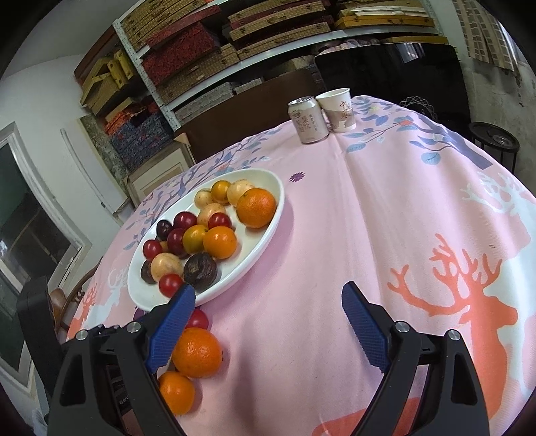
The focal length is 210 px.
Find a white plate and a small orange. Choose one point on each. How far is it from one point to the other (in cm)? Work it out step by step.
White plate: pixel (146, 295), depth ≈ 22.0 cm
Small orange: pixel (220, 239), depth ≈ 21.2 cm
Offset across the image ≈ 13.0 cm
Depth offset = 22.0 - 21.2 = 0.8 cm
Total distance = sqrt(offset across the image^2 + depth offset^2) = sqrt(13.0^2 + 0.8^2) = 13.0 cm
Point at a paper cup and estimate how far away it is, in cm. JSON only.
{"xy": [335, 103], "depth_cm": 32.5}
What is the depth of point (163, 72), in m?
0.784
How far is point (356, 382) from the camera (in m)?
0.094
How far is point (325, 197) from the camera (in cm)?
24.3
